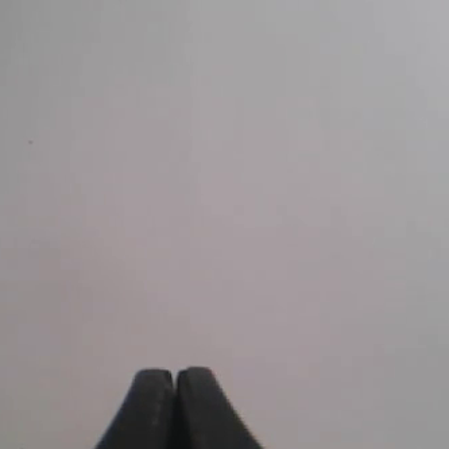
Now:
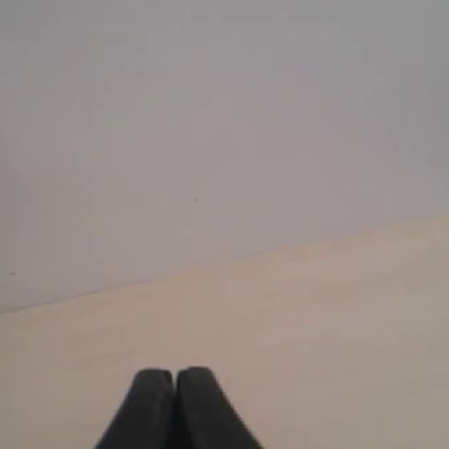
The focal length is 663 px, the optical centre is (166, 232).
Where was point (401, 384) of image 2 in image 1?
out of view
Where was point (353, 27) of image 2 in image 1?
[426, 377]
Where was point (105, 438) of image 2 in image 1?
on the gripper
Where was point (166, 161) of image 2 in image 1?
out of view
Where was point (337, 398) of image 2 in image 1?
out of view
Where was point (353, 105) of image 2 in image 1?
[426, 440]
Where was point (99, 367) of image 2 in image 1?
out of view
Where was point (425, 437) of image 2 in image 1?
out of view
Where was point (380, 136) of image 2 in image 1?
out of view
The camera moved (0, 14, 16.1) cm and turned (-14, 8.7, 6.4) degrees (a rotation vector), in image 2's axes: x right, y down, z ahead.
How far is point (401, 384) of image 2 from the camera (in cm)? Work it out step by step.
Match in image 1: out of view, so can't triangulate
Depth ~ 48.0 cm
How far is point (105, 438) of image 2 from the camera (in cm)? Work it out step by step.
Match in image 1: it moves with the camera, so can't triangulate
Depth ~ 9.1 cm
